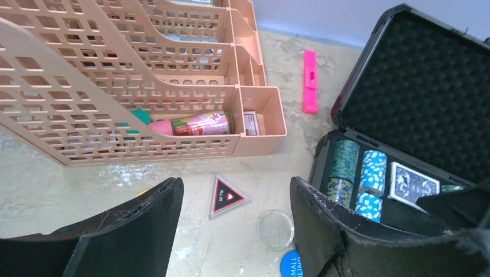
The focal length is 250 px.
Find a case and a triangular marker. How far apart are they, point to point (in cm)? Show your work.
Case: pixel (411, 109), depth ≈ 43.5 cm
Triangular marker: pixel (229, 198), depth ≈ 38.6 cm
Difference in the image plane ≈ 34.9 cm
Depth difference = 43.5 − 38.6 = 4.9 cm
Straight-line distance = √(difference in the image plane² + depth difference²) = √(34.9² + 4.9²) = 35.2 cm
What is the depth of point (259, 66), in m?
0.458
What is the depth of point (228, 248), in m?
0.368
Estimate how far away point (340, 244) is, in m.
0.070
